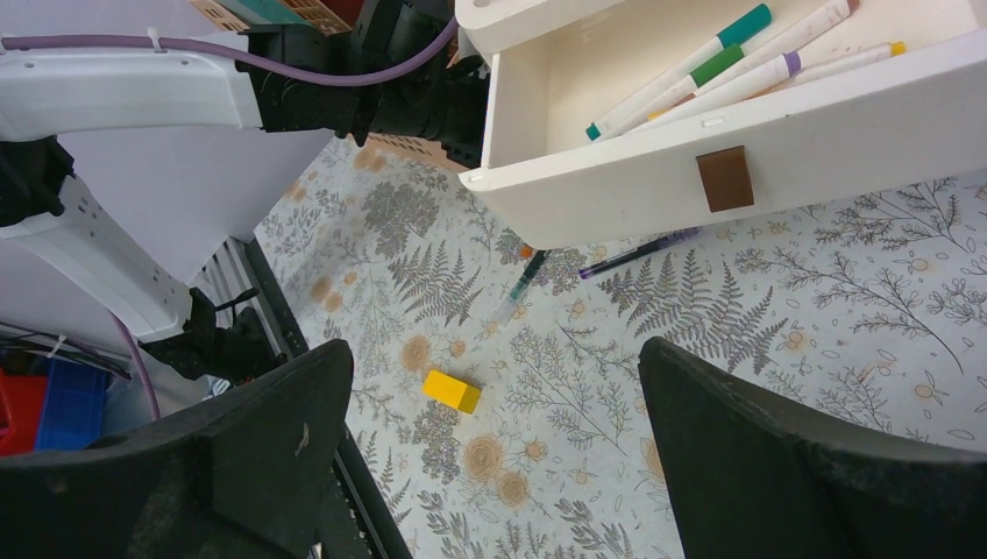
[request] If this photo were printed on thin paper and viewed from the back against a light, which side would the white marker at (772, 72) be on, left or right?
[reply] Left
[request] Listing the purple pen at (615, 261) and the white marker at (772, 72) by position from left to right, someone accidentally reversed the order. Which ended up first, the purple pen at (615, 261) or the white marker at (772, 72)?
[reply] The white marker
[request] Comparing closeness to the camera, which of these claims is accurate: the purple pen at (615, 261) is nearer or the white marker at (772, 72) is nearer?
[reply] The white marker is nearer
[request] Suppose the image is mirrored so that its left and right trade places. Is the drawer at (875, 128) then on the right or left side?
[reply] Left
